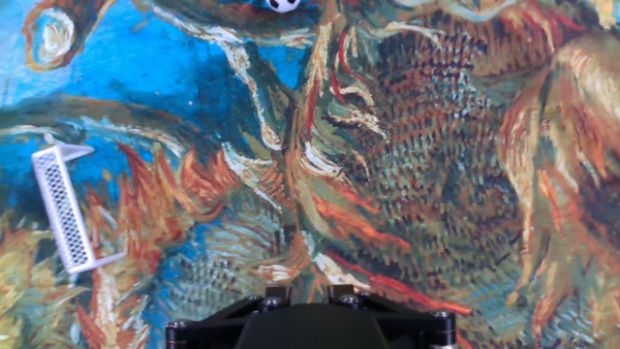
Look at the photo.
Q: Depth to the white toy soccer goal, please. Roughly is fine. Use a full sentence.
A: By my estimate, the white toy soccer goal is 393 millimetres from the camera.
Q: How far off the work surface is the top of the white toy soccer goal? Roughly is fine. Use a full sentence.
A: Measured up from the work surface, the highest point of the white toy soccer goal is at 62 millimetres.
